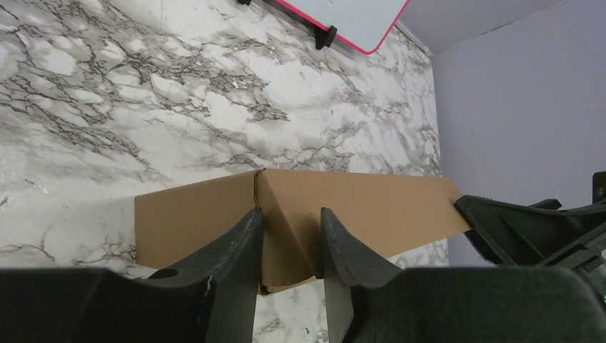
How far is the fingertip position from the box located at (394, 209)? roughly 96 millimeters
